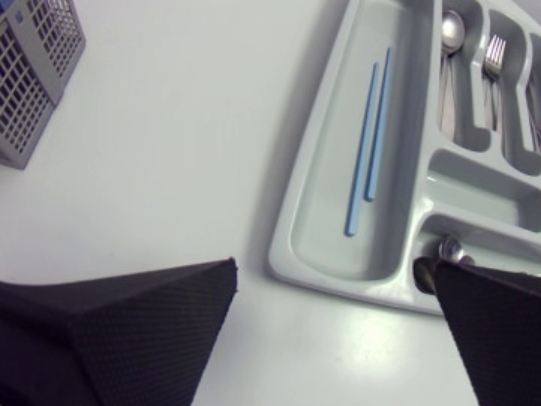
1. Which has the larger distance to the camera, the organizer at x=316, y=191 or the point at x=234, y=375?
Probably the organizer at x=316, y=191.
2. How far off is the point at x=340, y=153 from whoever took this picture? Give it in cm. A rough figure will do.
The camera is 27 centimetres from the point at x=340, y=153.
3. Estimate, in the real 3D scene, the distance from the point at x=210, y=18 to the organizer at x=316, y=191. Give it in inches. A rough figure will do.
They're about 8 inches apart.
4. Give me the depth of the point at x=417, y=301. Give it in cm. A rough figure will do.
20 centimetres from the camera.
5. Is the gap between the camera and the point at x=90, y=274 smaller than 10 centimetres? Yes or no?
no
